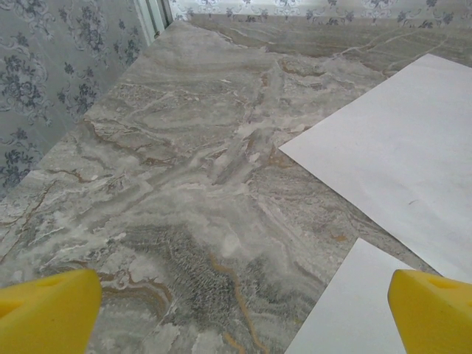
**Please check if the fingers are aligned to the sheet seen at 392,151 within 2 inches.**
nope

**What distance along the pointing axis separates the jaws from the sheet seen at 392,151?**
~13.5 centimeters

